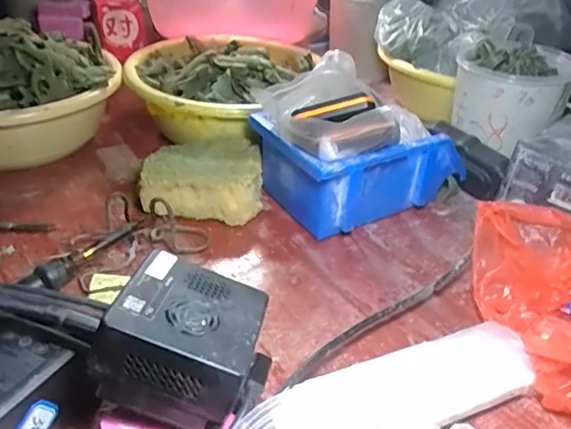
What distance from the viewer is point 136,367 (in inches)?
10.40

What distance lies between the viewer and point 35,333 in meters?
0.29

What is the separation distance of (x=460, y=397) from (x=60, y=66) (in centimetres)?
44.5

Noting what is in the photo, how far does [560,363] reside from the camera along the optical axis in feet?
1.04

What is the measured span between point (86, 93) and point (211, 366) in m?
0.36

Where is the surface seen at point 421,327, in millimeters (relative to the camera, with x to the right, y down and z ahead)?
(100, 83, 384)

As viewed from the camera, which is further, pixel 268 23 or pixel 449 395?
pixel 268 23

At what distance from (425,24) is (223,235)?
1.233 ft

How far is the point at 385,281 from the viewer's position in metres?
0.43

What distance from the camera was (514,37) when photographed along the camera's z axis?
23.66 inches

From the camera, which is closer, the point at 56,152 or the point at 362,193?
the point at 362,193

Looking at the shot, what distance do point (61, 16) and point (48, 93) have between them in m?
0.50

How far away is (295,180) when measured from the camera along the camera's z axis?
46.4cm

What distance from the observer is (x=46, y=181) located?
52.4 cm

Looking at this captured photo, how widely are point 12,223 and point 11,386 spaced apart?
23.3 centimetres

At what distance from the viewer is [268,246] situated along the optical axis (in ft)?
1.51

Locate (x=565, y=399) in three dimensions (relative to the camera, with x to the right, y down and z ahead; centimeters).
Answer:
(17.1, 11.3, 31.6)

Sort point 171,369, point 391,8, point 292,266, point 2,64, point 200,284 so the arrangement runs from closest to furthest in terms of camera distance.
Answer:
point 171,369 → point 200,284 → point 292,266 → point 2,64 → point 391,8

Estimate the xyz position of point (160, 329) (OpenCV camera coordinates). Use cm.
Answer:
(-6.2, 5.8, 26.6)

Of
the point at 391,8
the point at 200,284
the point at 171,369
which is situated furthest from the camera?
the point at 391,8

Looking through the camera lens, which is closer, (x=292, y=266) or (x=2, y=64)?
(x=292, y=266)

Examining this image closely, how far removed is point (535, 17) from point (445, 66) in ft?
0.44

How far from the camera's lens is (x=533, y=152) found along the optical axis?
0.44 m
